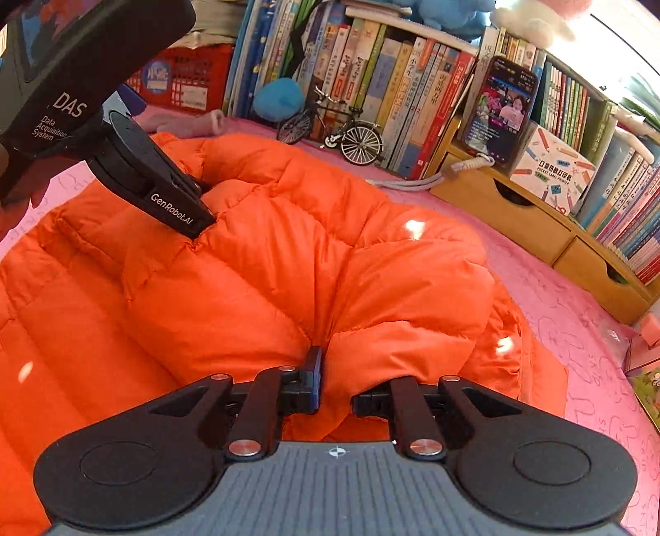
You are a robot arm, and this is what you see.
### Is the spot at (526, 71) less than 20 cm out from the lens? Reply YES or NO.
NO.

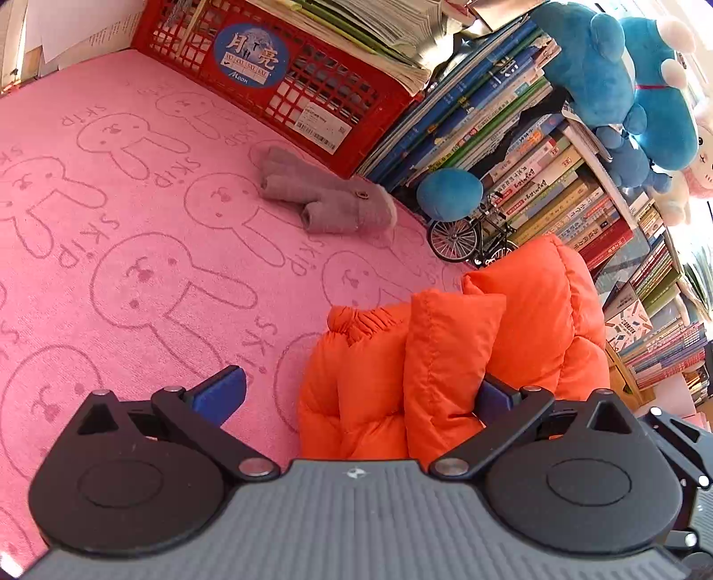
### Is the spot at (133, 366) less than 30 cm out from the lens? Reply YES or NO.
YES.

